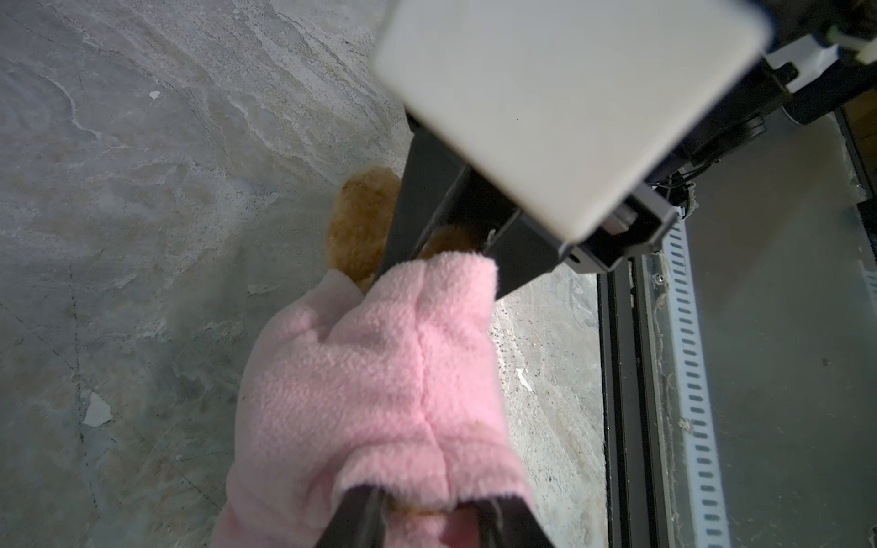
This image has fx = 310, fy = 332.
1. In the gripper's own coordinates, how far up or down is the pink garment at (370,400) from its approach axis? Give it in millimetres. No need to be exact.
22 millimeters up in the wrist view.
2. In which direction and by how much should the end effector translate sideways to align with the pink garment? Give it in millimetres. No need to be exact.
That's 16 millimeters to the left.
